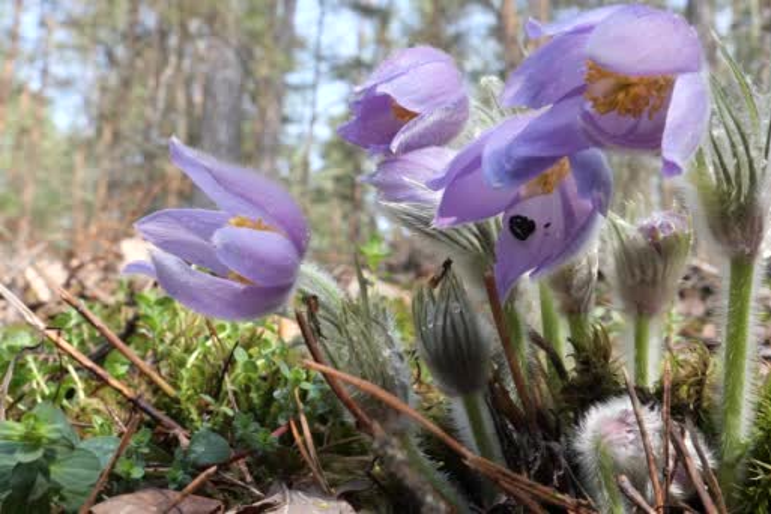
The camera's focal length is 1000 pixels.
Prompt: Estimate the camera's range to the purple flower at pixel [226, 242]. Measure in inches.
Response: 10.7 inches

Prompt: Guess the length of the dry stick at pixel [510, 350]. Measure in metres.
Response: 0.048 metres

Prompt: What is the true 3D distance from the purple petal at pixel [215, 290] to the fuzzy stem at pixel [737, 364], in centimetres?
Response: 15.5 centimetres

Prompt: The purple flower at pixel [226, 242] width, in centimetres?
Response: 5.6 centimetres

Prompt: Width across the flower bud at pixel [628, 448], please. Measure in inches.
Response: 1.3 inches

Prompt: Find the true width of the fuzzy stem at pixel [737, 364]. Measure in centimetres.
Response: 0.7 centimetres

